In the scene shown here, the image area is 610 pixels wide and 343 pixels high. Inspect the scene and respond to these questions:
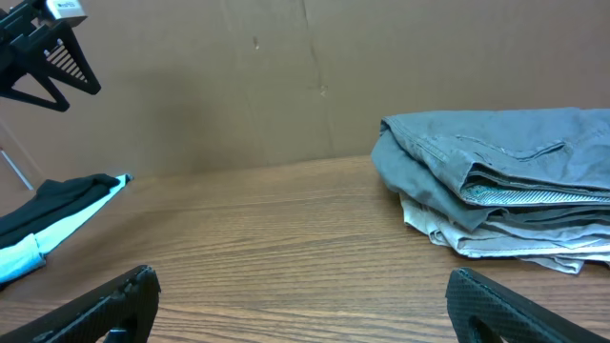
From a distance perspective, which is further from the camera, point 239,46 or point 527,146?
point 239,46

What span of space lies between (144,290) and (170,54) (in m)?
0.620

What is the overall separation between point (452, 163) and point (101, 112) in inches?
29.05

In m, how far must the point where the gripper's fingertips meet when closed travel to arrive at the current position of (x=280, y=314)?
0.252

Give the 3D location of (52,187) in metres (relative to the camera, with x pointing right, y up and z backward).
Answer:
(-0.599, -0.041, -0.735)

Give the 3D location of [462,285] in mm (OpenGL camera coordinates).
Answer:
(45, -32, -86)

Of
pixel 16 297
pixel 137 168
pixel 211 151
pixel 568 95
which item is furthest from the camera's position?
pixel 137 168

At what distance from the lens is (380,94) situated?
57.8 centimetres

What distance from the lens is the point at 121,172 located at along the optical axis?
0.785 meters

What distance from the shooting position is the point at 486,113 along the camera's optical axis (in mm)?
469

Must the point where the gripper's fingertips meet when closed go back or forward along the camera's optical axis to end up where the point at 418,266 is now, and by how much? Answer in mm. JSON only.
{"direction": "forward", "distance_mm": 244}

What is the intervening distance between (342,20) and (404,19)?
0.338 feet

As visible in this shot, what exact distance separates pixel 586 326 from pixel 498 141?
0.761ft

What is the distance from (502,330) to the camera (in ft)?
0.230

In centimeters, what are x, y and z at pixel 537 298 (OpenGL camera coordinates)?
(21.1, -11.6, -27.6)

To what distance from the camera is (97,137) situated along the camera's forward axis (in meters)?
0.742

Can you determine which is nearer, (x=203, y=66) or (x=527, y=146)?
(x=527, y=146)

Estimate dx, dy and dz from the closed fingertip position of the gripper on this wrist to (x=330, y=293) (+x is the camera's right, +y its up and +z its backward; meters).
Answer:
(0.030, -0.097, -0.235)

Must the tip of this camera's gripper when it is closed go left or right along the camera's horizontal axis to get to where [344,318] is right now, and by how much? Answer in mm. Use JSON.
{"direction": "right", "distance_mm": 41}

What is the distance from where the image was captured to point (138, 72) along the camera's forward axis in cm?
63.7

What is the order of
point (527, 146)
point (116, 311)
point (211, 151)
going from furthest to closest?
point (211, 151)
point (527, 146)
point (116, 311)

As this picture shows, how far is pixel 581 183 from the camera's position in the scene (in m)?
0.278

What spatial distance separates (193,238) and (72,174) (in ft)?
1.863

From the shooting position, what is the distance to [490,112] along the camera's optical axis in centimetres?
47.3

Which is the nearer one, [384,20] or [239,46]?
[384,20]

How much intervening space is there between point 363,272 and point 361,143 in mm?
334

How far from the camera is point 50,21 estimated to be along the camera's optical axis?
37.2 centimetres
